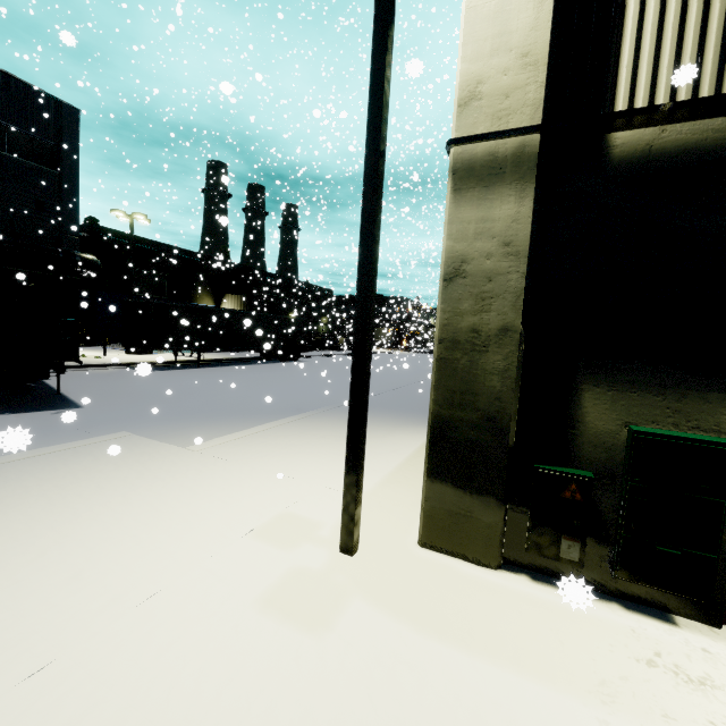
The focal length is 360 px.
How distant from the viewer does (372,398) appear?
49.3 feet

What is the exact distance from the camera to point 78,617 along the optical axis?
125 inches

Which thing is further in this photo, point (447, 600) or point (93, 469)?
point (93, 469)

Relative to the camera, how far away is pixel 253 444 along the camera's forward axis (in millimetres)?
8180

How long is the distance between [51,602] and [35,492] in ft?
9.18

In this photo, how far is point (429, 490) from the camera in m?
4.48

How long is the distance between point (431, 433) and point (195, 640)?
3.01 metres

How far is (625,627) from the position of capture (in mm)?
3453

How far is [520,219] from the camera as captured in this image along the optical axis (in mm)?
3922

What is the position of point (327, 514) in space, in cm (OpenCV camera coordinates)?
(-51, 218, 523)

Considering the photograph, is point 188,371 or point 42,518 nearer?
point 42,518

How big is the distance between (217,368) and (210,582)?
22.2 meters

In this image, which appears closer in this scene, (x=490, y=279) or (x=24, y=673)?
(x=24, y=673)

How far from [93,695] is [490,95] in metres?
6.36

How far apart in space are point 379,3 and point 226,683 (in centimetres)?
636

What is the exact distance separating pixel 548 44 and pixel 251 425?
10.1 meters

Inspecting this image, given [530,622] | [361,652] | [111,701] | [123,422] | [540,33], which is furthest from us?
[123,422]

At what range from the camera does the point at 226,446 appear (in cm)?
790

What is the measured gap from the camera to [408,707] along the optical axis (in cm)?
258

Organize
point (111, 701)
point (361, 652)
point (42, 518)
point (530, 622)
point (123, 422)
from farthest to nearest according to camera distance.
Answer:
point (123, 422)
point (42, 518)
point (530, 622)
point (361, 652)
point (111, 701)

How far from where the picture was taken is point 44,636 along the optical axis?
2.95 meters

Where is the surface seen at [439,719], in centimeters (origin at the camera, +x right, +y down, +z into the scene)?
(53, 247, 251)

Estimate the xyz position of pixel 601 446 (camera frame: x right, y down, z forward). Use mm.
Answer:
(2549, 890, 3875)
